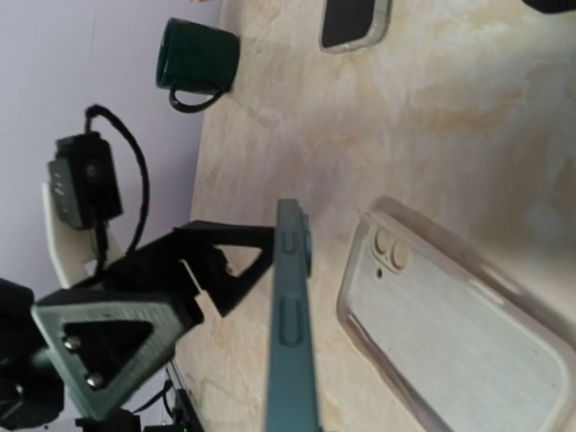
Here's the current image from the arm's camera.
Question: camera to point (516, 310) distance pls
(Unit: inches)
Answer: About 6.8 in.

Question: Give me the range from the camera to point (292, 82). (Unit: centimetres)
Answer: It's roughly 39.2 cm from the lens.

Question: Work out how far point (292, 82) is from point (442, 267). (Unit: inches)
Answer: Around 9.4 in.

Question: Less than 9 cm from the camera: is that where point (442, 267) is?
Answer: no

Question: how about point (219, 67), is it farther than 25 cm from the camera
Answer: yes

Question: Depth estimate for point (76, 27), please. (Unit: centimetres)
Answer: Somewhere near 60.7 cm.

